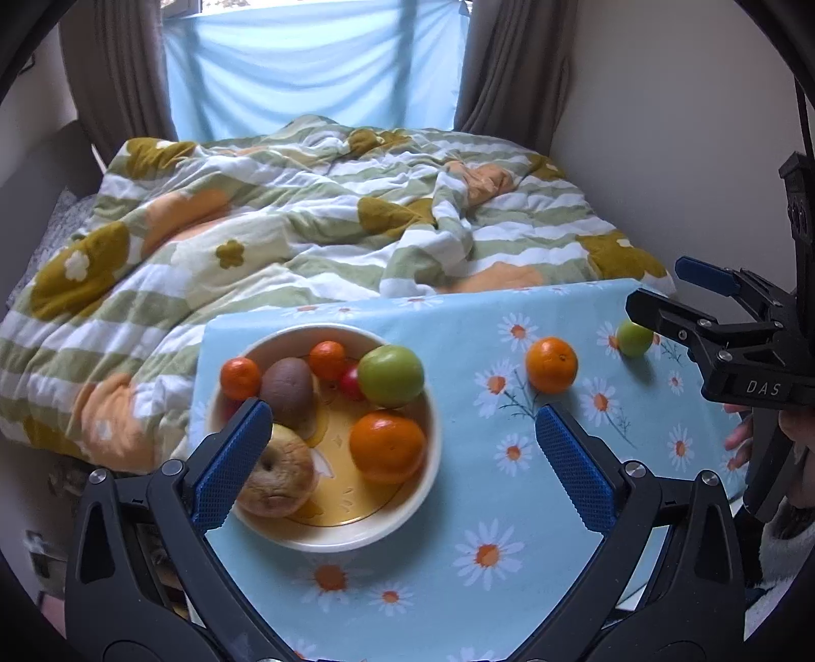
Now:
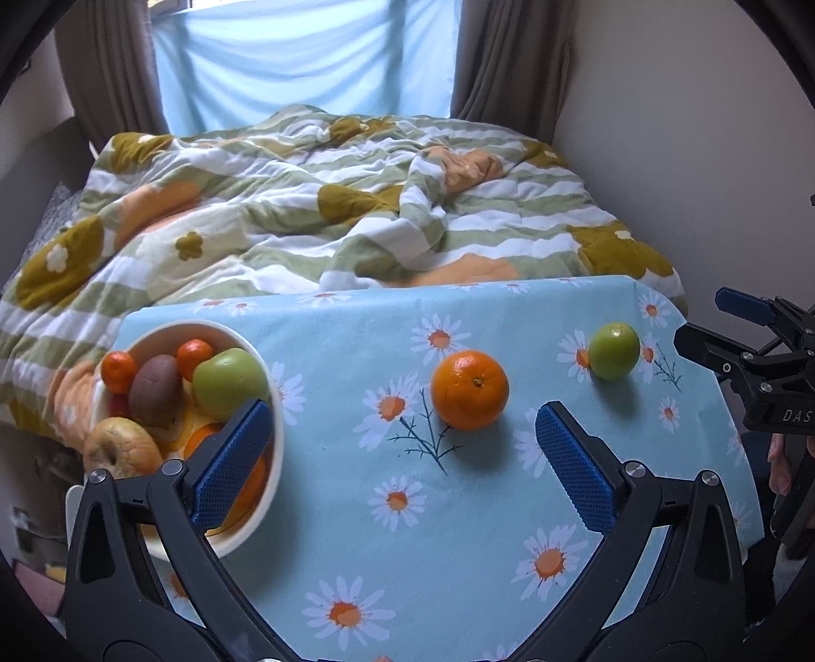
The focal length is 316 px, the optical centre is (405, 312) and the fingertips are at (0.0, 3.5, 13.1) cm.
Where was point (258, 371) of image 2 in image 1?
[419, 362]
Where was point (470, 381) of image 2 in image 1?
[557, 357]
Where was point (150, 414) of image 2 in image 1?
[290, 415]
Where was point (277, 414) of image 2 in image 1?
[428, 396]
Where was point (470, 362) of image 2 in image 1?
[554, 344]
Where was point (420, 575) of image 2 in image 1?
[537, 508]
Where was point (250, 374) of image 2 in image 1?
[417, 364]
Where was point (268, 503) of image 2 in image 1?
[436, 468]
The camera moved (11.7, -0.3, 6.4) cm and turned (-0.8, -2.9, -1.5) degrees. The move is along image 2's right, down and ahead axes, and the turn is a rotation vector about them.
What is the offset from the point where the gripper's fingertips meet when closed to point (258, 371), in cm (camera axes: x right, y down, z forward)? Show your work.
Same point in image 1: (419, 362)
Lens distortion: too large to triangulate
Estimated depth ≈ 18.4 cm
Right of the camera ≈ -9.4 cm
Down from the camera ≈ 3.8 cm
From the fingertips = (right, down, depth) − fingertips = (-9.4, 3.8, 18.4) − (0.0, 3.5, 13.1) = (-9.4, 0.3, 5.3) cm
Would closing now pinch that exact spot? no
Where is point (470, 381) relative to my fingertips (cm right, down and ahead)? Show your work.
Same point in image 1: (557, 357)
Lens distortion: too large to triangulate
Estimated depth ≈ 20.6 cm
Right of the camera ≈ 4.4 cm
Down from the camera ≈ 4.7 cm
From the fingertips = (right, down, depth) − fingertips = (4.4, 4.7, 20.6) − (0.0, 3.5, 13.1) = (4.4, 1.2, 7.5) cm
Would closing now pinch that exact spot? no
